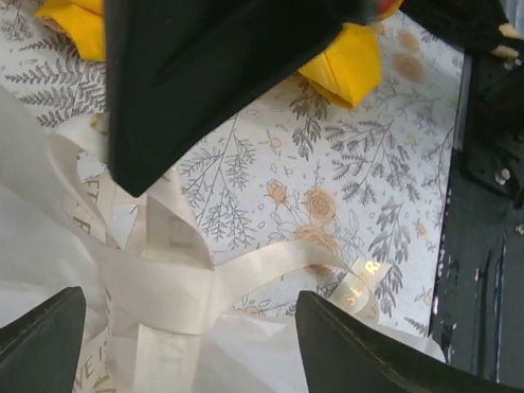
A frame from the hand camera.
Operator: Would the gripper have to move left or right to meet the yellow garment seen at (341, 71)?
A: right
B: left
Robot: A
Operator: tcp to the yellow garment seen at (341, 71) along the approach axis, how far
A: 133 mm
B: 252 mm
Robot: B
